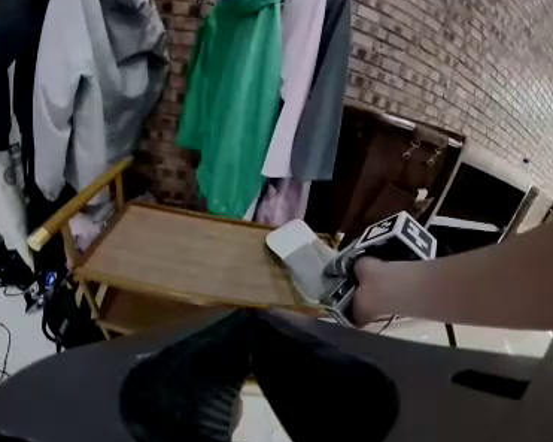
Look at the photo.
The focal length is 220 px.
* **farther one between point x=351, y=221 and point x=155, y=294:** point x=351, y=221
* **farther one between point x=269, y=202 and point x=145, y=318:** point x=269, y=202
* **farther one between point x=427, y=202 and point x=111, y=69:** point x=427, y=202
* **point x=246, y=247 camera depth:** 24 inches
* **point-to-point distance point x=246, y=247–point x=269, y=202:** 9 inches
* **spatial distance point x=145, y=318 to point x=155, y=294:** 9 inches
